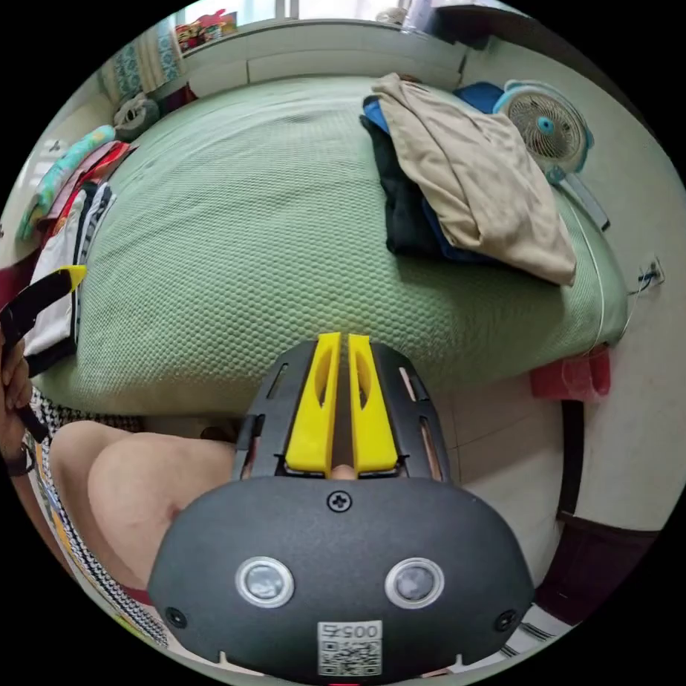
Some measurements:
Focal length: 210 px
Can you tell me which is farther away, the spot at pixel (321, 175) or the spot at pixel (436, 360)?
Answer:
The spot at pixel (321, 175)
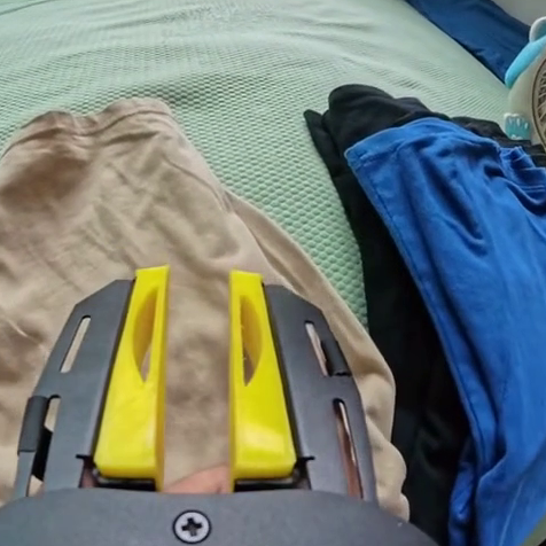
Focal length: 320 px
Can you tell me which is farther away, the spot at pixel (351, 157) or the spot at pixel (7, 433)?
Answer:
The spot at pixel (351, 157)
